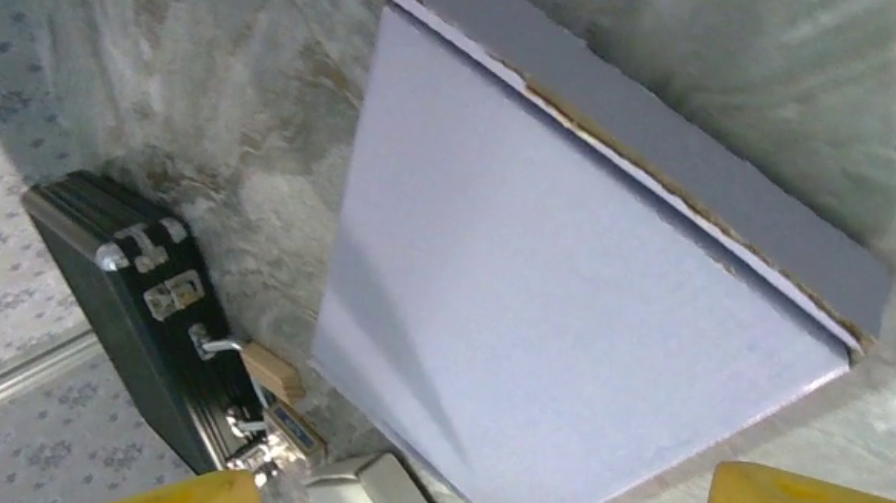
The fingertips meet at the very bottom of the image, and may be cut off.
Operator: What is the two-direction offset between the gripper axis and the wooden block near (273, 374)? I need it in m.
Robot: 0.155 meters to the left, then 0.194 meters down
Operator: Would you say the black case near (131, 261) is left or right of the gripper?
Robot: left
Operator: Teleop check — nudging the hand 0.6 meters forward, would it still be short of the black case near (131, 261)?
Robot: no
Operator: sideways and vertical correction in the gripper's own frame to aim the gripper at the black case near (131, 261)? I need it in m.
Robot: 0.252 meters to the left, then 0.107 meters down
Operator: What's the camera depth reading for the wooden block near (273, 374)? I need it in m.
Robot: 0.453 meters
